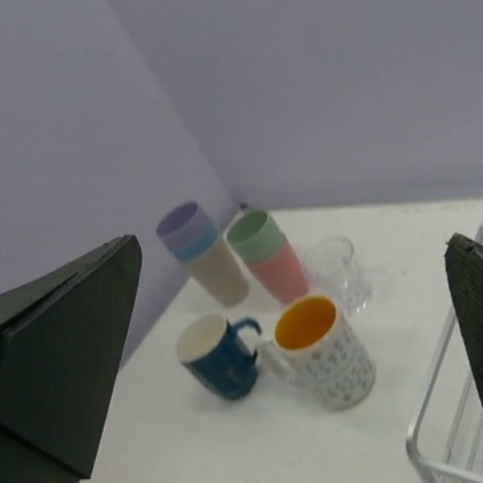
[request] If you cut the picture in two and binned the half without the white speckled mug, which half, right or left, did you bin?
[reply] left
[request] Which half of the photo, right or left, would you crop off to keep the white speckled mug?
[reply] left
